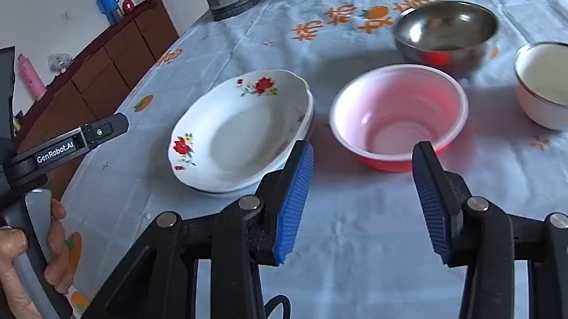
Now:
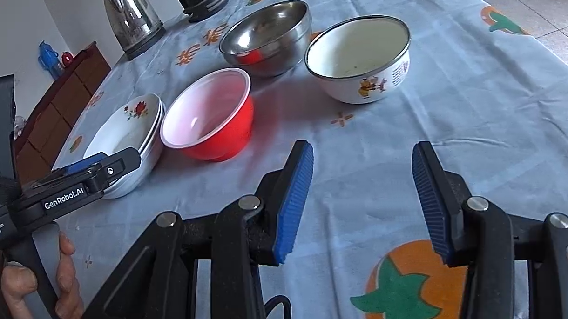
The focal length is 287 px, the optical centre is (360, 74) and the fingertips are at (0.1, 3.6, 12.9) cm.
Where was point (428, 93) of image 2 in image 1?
out of view
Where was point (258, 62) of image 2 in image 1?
[447, 65]
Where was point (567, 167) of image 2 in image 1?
out of view
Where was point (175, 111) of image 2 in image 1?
[344, 104]
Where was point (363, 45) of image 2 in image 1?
[553, 71]
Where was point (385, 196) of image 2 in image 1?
out of view
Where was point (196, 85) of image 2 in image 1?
[370, 76]
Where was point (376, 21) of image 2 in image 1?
out of view
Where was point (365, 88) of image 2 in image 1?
out of view
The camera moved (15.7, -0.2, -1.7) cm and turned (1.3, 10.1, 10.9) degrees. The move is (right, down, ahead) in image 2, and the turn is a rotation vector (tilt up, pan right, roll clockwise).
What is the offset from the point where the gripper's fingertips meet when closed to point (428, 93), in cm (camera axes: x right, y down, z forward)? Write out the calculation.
Match in image 1: out of view, so can't triangulate
Depth by eye ≈ 26.9 cm
Right of the camera = (x − centre x) × depth ÷ focal length = (428 − 360) × 26.9 ÷ 287 = 6.4 cm
Down from the camera = (y − centre y) × depth ÷ focal length = (93 − 74) × 26.9 ÷ 287 = 1.8 cm
Offset = (right, down, depth) − fingertips = (6.4, 1.8, 26.9) − (0.1, 3.6, 12.9) = (6.3, -1.8, 14.0) cm
Is that point where the fingertips would close? no
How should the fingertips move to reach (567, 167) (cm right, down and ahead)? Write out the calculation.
Match in image 1: out of view, so can't triangulate
Depth by eye ≈ 16.6 cm
Right of the camera ≈ 15.7 cm
Down from the camera ≈ 7.0 cm
Offset = (right, down, depth) − fingertips = (15.7, 7.0, 16.6) − (0.1, 3.6, 12.9) = (15.6, 3.4, 3.7) cm
Is that point where the fingertips would close? no
